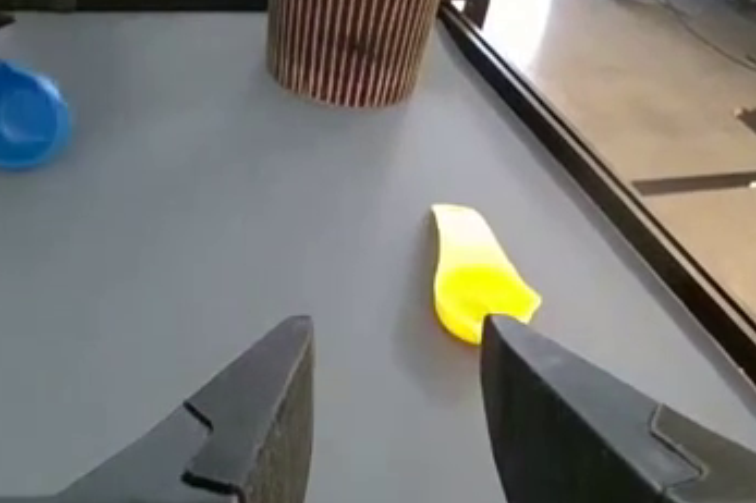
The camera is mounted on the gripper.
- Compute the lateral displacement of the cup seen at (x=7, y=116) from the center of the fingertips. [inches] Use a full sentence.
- Measured sideways from the fingers, the position of the cup seen at (x=7, y=116) is 8.5 inches to the left.
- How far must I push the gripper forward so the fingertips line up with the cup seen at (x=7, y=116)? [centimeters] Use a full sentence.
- The cup seen at (x=7, y=116) lies ahead of the gripper tips, along the gripper axis, by 33.6 centimeters.
